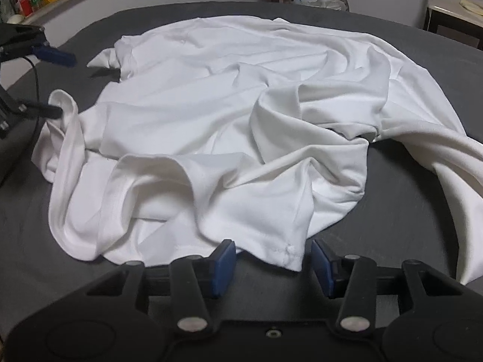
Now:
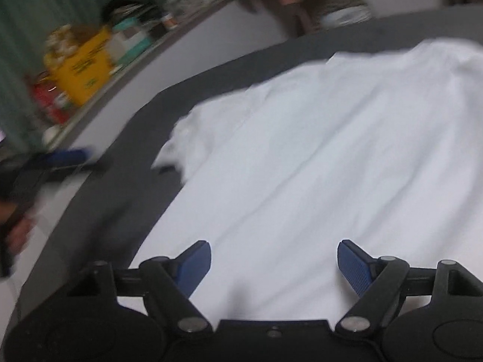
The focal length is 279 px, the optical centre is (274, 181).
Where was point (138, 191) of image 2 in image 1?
[73, 85]
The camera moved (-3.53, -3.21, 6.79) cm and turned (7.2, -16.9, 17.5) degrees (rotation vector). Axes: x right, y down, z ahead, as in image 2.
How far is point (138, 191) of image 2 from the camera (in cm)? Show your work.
In image 1: (73, 85)
Lens distortion: too large to triangulate
Estimated depth ≈ 37.2 cm
